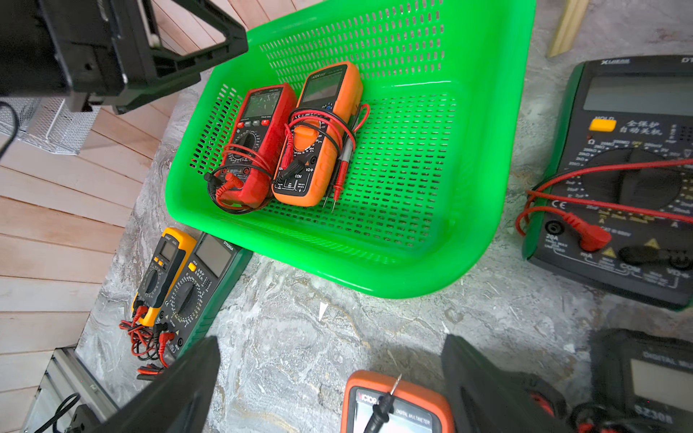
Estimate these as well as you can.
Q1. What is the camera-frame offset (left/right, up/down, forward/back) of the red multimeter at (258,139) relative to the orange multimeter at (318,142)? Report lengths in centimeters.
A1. left by 8, up by 2 and forward by 4

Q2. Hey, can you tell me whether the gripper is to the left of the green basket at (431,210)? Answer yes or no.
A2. Yes.

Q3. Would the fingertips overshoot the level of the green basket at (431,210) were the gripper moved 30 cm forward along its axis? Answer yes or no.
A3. Yes.

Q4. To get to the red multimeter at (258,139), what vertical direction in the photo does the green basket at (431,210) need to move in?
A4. up

